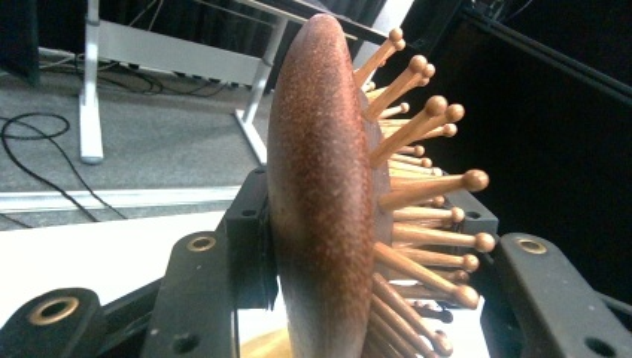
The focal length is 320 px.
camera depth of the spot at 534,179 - 105 cm.
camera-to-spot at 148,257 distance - 34 cm.
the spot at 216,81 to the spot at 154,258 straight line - 196 cm.
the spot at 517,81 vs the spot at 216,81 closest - The spot at 517,81.
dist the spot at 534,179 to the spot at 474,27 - 61 cm.
